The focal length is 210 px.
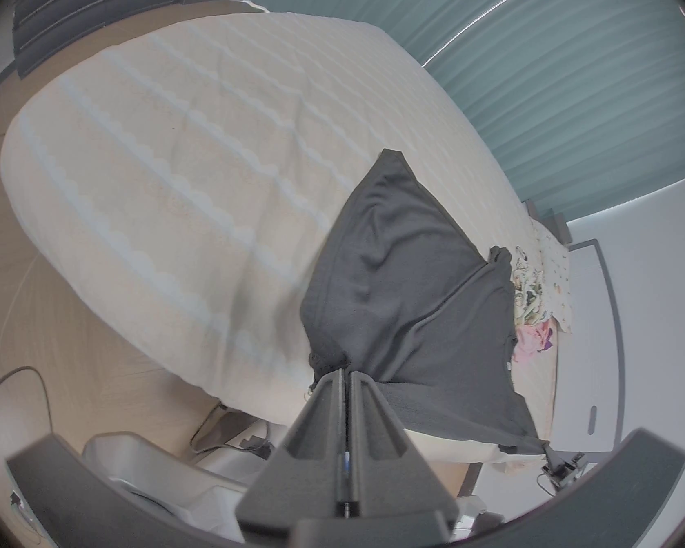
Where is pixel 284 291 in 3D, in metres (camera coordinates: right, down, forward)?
(-0.056, 0.017, 0.199)

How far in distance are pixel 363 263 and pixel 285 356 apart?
134mm

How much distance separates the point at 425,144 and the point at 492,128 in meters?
1.295

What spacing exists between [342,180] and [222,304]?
214 millimetres

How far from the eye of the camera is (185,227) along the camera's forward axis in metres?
0.160

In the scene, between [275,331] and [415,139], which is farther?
[415,139]

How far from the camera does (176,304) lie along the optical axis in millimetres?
148

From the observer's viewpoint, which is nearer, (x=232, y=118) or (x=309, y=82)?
(x=232, y=118)

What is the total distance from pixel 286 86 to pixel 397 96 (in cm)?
36.3

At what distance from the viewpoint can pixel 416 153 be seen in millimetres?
413

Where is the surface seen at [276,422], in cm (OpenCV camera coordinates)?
(-6.8, 15.1, 18.5)

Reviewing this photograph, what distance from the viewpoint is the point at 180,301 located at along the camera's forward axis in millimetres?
149

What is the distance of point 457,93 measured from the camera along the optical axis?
1041 mm

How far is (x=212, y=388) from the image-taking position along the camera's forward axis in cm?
16.0

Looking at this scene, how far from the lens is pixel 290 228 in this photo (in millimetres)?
218

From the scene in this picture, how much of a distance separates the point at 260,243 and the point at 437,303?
269 mm

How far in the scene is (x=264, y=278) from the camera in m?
0.191

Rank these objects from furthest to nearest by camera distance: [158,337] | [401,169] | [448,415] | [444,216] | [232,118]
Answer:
1. [444,216]
2. [401,169]
3. [448,415]
4. [232,118]
5. [158,337]

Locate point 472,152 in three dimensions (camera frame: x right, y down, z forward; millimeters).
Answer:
(529, -494, 704)

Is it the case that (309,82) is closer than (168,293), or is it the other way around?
(168,293)

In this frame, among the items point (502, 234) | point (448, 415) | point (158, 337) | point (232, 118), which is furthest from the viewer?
point (502, 234)

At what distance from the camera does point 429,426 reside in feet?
0.817

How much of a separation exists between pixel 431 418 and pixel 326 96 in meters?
0.542
